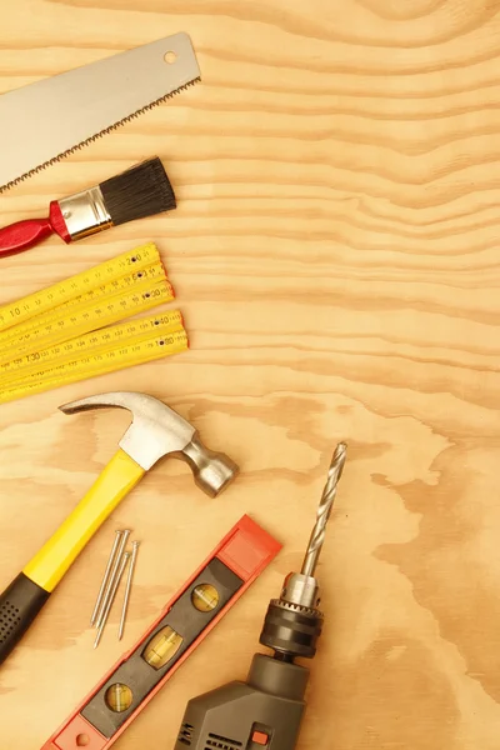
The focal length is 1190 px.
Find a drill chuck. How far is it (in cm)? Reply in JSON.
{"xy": [291, 630], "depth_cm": 84.9}
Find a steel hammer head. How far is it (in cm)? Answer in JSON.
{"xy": [163, 438], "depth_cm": 90.5}
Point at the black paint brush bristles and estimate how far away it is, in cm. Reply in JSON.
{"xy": [138, 193], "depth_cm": 93.9}
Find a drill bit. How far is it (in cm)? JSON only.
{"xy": [324, 510], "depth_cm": 87.1}
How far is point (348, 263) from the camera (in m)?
0.96
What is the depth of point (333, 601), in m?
0.93
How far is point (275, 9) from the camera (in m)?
0.97
